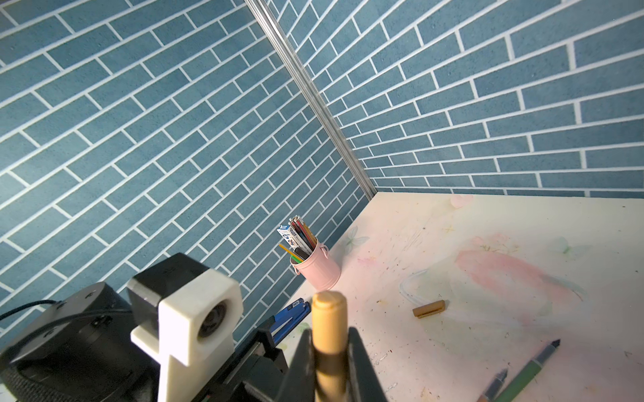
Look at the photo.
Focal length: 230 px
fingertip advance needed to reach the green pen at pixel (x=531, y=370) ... 0.108 m
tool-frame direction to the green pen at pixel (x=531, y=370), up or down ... down
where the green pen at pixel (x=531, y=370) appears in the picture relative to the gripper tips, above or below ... below
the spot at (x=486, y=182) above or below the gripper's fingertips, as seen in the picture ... above
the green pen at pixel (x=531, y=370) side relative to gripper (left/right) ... right
